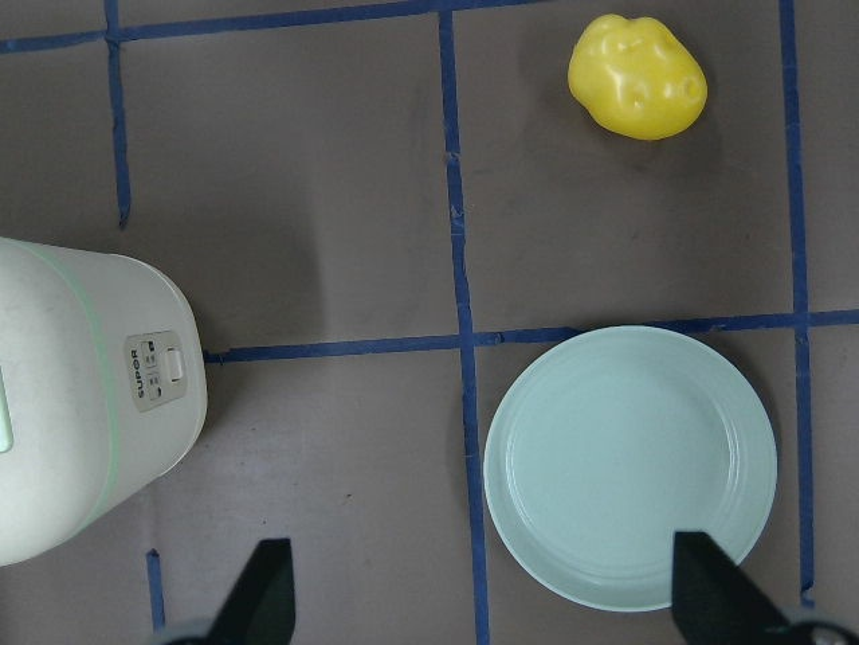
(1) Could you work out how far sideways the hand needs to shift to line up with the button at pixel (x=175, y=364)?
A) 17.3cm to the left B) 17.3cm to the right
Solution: A)
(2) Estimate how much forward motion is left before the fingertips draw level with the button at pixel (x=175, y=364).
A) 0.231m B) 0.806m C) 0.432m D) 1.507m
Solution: A)
